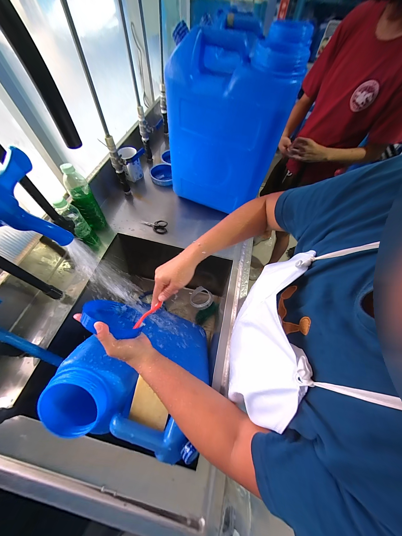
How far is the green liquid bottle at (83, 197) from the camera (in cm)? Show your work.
Opposite edges: (65, 163), (99, 231)
Actual span ≈ 24.5 cm
Span in pixels = √((99 - 65)² + (231 - 163)²) = 76 px
Focal length ≈ 180 px
Distance from the camera = focal length · actual span / span in pixels = 180 · 24.5 / 76 = 58.0 cm
